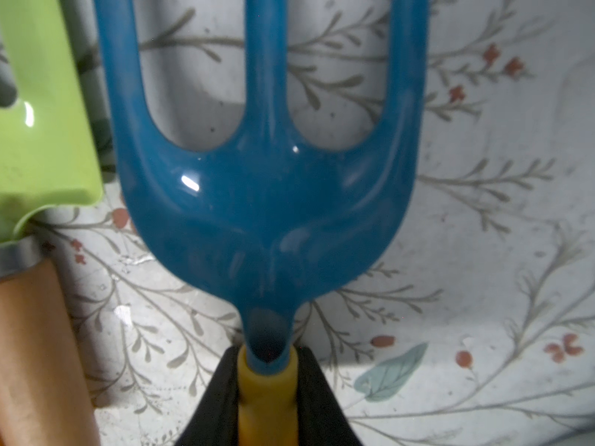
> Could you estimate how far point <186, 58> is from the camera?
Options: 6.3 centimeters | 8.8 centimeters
6.3 centimeters
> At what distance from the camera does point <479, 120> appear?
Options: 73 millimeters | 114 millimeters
73 millimeters
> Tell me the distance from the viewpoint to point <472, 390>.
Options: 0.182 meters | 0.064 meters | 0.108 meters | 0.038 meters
0.108 meters
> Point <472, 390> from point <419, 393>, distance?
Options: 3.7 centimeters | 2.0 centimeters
2.0 centimeters
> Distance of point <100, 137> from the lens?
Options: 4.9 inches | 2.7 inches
2.7 inches
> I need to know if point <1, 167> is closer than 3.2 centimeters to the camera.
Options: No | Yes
No
